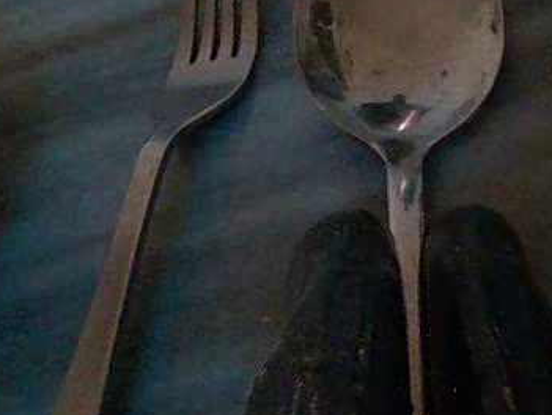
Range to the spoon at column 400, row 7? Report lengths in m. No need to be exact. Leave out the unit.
0.12
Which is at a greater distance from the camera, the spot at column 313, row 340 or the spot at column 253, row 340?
spot at column 253, row 340
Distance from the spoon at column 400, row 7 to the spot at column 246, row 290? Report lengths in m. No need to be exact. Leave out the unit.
0.06
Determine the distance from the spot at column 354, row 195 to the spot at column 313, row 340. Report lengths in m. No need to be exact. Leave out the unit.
0.05
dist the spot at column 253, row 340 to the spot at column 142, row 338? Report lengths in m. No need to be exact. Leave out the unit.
0.02
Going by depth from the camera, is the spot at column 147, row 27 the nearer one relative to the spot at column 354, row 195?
No.
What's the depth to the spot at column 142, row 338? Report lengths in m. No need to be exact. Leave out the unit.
0.11
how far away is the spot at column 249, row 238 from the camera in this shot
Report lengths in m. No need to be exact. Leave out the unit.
0.12
